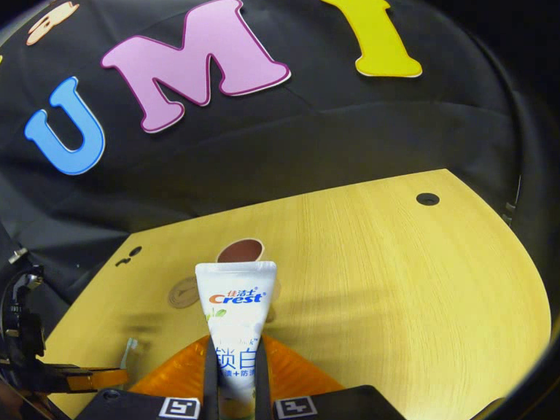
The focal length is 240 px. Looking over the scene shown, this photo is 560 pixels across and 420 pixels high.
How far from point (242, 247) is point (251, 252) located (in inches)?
0.69

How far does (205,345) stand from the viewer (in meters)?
0.111

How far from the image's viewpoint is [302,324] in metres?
0.279

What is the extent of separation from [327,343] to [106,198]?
2.452ft

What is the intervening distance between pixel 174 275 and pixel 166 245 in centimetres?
18.4

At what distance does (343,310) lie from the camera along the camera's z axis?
0.280 metres

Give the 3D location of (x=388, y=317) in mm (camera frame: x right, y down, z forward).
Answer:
(146, 146, 246)

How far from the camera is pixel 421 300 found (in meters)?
0.248

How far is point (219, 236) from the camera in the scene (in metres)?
0.564

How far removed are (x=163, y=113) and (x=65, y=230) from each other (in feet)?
2.346

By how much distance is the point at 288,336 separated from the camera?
0.876 feet

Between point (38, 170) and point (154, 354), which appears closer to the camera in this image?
point (154, 354)

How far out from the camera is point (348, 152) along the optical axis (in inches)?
20.39

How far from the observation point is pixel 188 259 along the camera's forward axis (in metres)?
0.518

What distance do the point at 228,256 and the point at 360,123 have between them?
1.351 ft

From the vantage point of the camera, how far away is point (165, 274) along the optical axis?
495mm

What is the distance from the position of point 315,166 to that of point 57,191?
844 mm

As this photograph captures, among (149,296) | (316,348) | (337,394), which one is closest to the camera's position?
(337,394)

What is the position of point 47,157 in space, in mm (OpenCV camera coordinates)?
(-694, -220, 436)

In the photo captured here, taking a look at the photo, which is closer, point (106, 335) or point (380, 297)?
point (380, 297)

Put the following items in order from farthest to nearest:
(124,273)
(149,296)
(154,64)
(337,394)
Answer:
(124,273)
(149,296)
(154,64)
(337,394)

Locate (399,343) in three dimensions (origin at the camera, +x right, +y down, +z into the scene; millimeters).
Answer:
(153, 167, 208)

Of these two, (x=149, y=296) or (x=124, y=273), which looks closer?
(x=149, y=296)
